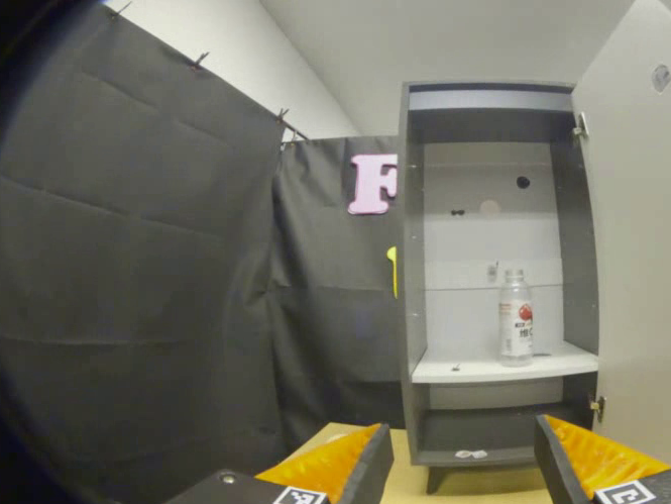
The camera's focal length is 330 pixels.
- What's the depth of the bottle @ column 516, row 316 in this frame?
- 52.1 cm
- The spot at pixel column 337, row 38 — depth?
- 227.8 cm
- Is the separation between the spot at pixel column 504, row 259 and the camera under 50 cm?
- No
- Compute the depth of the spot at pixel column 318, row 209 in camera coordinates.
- 153.8 cm
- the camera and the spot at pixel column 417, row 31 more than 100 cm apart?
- Yes
